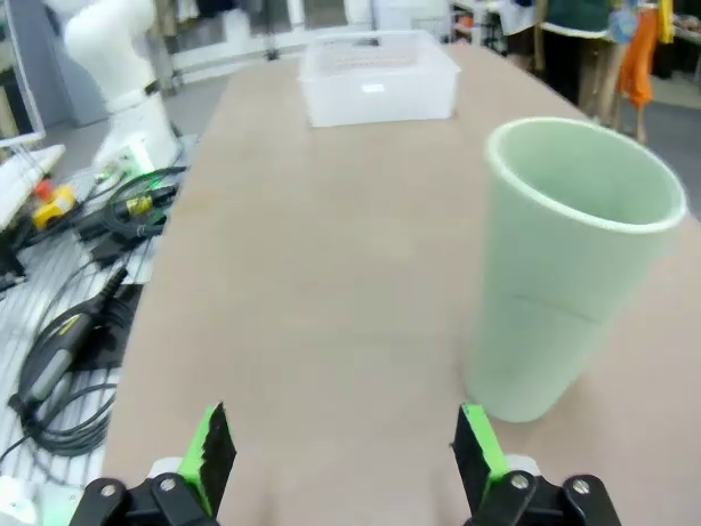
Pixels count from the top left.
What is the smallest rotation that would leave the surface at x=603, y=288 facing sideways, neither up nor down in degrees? About 5°.
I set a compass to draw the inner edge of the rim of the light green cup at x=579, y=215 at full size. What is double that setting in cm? About 7.9 cm.
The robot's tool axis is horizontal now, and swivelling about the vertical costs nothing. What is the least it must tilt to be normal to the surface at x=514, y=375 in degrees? About 4°.
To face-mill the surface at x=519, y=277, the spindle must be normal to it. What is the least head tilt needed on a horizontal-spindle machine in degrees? About 4°.
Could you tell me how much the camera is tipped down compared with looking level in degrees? About 43°.
